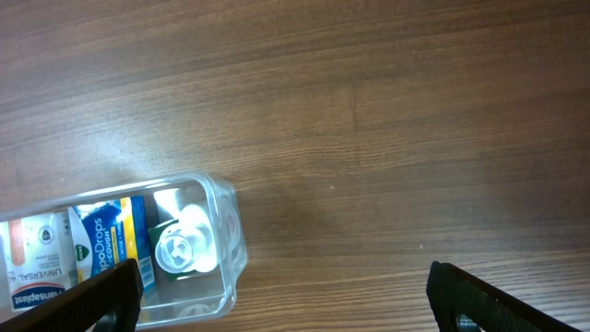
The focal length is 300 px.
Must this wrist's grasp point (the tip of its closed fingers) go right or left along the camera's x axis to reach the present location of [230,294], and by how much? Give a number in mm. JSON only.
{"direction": "left", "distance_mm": 59}

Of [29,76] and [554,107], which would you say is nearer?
[554,107]

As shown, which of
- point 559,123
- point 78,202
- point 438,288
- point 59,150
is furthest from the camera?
point 59,150

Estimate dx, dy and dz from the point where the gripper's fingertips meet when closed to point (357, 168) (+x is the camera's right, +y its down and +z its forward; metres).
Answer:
(0.075, -0.031, 0.251)

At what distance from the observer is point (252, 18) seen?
361 mm

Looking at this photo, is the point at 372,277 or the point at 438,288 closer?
the point at 438,288

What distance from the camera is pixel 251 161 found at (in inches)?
14.13

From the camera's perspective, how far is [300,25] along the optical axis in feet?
1.164

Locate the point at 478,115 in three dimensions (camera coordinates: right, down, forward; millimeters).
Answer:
(209, -55, 332)

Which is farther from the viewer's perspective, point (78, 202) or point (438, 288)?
point (78, 202)

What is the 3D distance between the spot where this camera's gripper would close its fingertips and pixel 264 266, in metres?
0.277

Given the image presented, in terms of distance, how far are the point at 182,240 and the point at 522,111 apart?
39.9cm

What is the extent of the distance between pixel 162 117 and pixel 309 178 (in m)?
0.197

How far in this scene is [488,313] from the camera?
69mm

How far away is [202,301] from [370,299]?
0.200 meters

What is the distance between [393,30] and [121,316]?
36.5 cm

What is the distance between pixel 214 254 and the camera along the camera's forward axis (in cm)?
32.9

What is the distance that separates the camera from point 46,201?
383 millimetres

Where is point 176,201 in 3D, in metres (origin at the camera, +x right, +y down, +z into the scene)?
(-0.143, 0.045, 0.368)

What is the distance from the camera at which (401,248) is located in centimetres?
33.9

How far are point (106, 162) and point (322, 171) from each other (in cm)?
27.4

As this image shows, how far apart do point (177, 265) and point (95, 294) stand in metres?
0.282

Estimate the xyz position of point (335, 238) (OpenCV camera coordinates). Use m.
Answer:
(0.050, 0.085, 0.347)

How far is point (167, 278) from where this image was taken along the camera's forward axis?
1.204ft

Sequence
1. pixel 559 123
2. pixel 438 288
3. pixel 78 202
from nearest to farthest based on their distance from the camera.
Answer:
pixel 438 288, pixel 559 123, pixel 78 202

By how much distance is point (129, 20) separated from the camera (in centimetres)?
37.8

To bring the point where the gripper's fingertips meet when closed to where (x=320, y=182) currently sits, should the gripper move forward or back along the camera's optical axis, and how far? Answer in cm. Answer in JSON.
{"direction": "forward", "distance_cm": 25.5}
